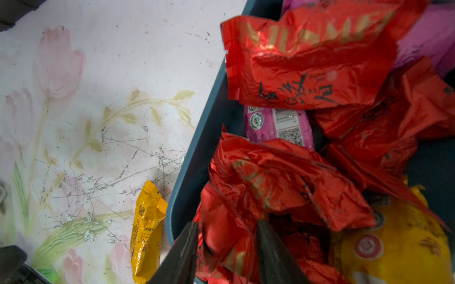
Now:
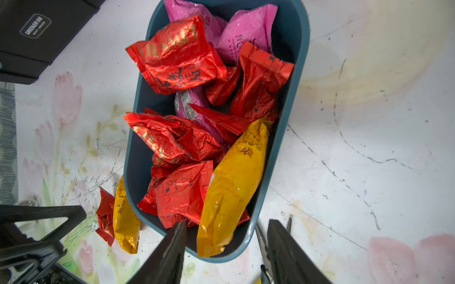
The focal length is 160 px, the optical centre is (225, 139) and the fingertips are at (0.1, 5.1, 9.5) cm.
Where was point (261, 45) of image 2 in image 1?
[437, 66]
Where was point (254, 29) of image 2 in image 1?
[443, 39]
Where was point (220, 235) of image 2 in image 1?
out of view
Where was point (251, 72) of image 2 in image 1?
[414, 106]
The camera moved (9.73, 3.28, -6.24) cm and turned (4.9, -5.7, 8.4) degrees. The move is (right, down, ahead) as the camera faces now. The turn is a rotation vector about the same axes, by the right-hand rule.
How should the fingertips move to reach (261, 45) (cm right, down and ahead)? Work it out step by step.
In image 1: (437, 66)
Lens distortion: small
Corrected for the turn = (437, 66) rotated by (-4.9, 5.7, -8.4) degrees = (461, 39)
Parallax in x = 461 − 261 = 200 px
Pixels from centre = 461 − 225 = 236 px
Depth = (focal length × move right − pixels from centre × move ahead) / parallax = (160 × 9.73 − 236 × (-6.24)) / 200 = (1556.8 − (-1472.64)) / 200 = 3029.44 / 200 = 15.1 cm
Right of the camera ≈ 3.4 cm
Down from the camera ≈ -8.3 cm
Offset = (right, down, depth) − fingertips = (3.4, -8.3, 15.1) − (0.1, 5.1, 9.5) = (3.3, -13.4, 5.6) cm
If I closed now, would that point be between the fingertips? no
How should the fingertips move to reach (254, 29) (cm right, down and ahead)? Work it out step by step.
In image 1: (443, 39)
Lens distortion: small
Corrected for the turn = (443, 39) rotated by (-4.9, 5.7, -8.4) degrees = (460, 10)
Parallax in x = 460 − 254 = 206 px
Pixels from centre = 460 − 225 = 235 px
Depth = (focal length × move right − pixels from centre × move ahead) / parallax = (160 × 9.73 − 235 × (-6.24)) / 206 = (1556.8 − (-1466.4)) / 206 = 3023.2 / 206 = 14.7 cm
Right of the camera ≈ 2.7 cm
Down from the camera ≈ -9.5 cm
Offset = (right, down, depth) − fingertips = (2.7, -9.5, 14.7) − (0.1, 5.1, 9.5) = (2.6, -14.6, 5.2) cm
If I closed now, would that point be between the fingertips? no
